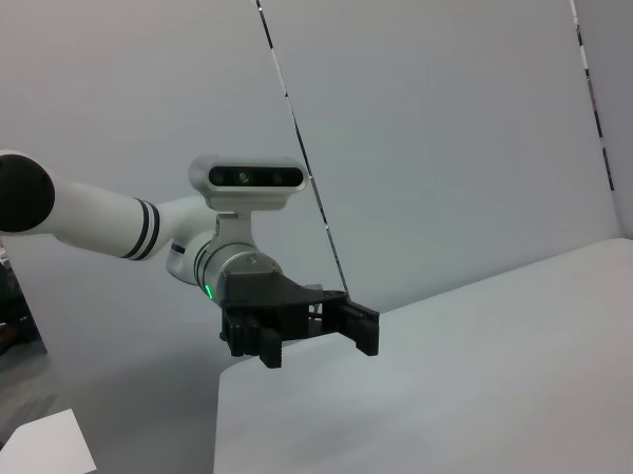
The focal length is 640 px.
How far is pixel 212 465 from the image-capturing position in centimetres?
64.8

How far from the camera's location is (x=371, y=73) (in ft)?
2.819

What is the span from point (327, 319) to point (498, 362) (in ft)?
0.864

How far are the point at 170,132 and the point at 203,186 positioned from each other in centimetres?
36.8

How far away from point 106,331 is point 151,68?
0.358 metres

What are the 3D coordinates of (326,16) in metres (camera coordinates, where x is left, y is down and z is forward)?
(-0.013, -0.289, 0.839)

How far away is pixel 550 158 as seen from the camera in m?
0.907

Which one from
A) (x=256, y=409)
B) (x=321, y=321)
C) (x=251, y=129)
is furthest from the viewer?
(x=251, y=129)

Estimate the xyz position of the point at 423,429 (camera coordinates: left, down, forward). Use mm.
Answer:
(-96, 173, 575)

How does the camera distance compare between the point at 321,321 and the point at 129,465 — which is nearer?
the point at 321,321

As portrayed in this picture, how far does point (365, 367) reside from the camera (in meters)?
0.744

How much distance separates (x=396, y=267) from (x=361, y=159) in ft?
0.533

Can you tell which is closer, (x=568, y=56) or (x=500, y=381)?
(x=500, y=381)

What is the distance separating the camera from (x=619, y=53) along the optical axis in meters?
0.808

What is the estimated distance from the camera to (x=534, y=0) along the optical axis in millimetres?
866

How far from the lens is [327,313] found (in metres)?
0.471

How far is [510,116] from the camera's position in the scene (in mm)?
890

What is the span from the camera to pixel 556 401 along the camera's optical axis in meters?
0.553

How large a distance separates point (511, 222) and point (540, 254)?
66mm

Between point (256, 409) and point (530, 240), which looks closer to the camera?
point (256, 409)

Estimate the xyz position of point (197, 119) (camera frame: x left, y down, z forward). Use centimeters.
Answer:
(15.4, -15.3, 83.6)

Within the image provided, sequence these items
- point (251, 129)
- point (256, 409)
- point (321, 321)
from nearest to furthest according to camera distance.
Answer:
point (321, 321), point (256, 409), point (251, 129)

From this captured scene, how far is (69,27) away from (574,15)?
661 millimetres
